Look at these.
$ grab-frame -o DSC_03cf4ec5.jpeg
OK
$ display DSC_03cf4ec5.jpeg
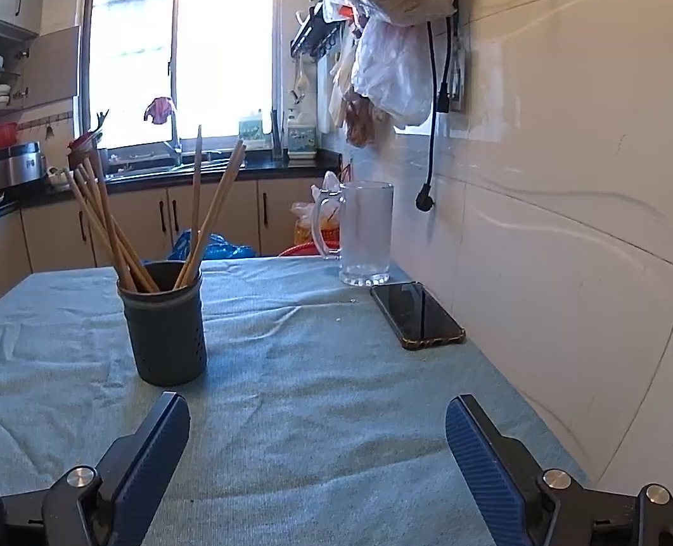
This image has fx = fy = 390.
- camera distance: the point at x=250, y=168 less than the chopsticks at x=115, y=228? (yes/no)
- No.
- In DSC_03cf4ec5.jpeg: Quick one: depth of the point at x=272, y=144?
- 196.9 cm.
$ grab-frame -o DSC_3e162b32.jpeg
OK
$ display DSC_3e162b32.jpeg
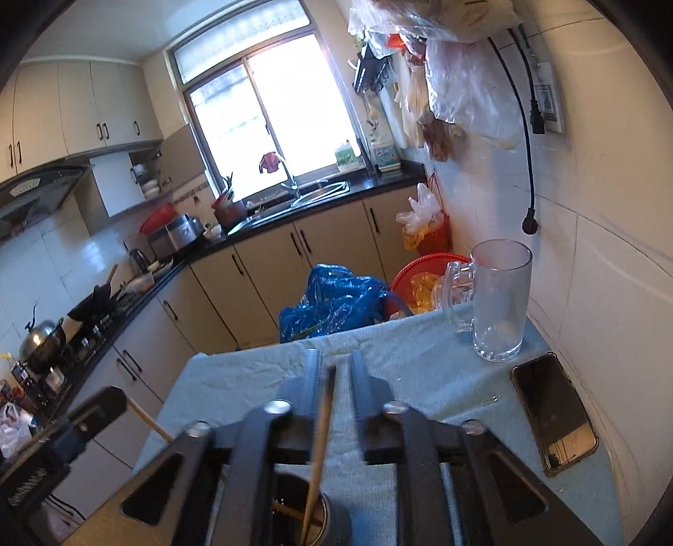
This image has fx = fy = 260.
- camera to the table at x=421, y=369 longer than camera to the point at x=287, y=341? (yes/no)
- No.
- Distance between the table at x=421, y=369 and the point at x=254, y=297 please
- 131.5 cm.
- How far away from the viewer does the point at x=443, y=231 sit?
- 100.3 cm.
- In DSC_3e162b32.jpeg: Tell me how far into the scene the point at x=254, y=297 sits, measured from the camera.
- 151.4 cm.
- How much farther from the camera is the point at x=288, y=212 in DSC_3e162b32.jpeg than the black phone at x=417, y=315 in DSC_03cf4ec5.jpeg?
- 82.0 cm.
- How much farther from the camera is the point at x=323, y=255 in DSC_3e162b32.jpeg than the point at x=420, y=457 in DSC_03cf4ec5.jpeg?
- 108.4 cm.
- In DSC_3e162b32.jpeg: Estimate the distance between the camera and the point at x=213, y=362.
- 50.7 cm.
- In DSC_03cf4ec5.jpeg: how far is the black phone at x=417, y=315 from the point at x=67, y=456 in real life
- 41.3 cm.
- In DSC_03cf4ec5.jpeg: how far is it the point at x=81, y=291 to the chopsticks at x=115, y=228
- 30.6 cm.
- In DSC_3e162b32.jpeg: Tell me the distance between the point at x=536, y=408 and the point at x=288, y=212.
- 130.6 cm.
